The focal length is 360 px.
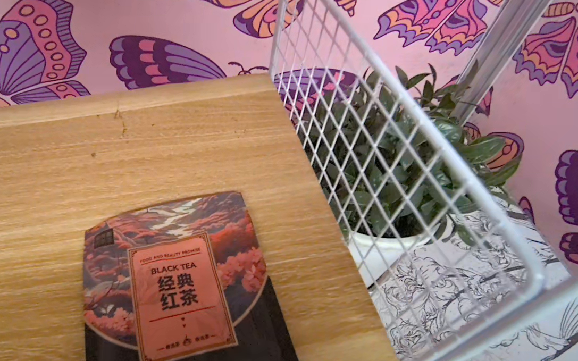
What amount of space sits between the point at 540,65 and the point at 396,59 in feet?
0.590

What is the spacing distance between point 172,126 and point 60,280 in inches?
4.12

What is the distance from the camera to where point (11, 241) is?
0.141 m

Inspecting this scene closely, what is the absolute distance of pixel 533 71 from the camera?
1.920 feet

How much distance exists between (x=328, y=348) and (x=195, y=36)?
0.424 meters

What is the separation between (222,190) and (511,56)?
0.569 metres

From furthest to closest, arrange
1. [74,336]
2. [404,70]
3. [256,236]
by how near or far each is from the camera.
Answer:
[404,70], [256,236], [74,336]

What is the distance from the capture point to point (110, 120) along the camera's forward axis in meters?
0.203

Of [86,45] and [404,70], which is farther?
[404,70]

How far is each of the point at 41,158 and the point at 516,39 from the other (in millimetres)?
628

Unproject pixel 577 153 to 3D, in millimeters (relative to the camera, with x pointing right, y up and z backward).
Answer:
(355, 26, -544)

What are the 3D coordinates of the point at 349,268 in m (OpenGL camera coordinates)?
(0.025, -0.037, -0.164)

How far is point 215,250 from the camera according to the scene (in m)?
0.155

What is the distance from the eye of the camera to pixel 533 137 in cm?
59.1

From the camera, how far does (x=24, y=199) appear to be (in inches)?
6.15

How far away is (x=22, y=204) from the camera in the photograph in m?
0.154

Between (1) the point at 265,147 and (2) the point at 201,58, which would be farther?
(2) the point at 201,58

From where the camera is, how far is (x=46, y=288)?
0.430 feet

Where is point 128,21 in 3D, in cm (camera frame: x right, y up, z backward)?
(-19.7, 18.1, -42.4)

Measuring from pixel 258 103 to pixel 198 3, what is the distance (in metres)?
0.275

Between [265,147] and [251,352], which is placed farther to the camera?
[265,147]

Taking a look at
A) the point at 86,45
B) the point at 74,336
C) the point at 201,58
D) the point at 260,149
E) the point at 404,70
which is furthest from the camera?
the point at 404,70

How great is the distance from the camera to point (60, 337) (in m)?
0.121
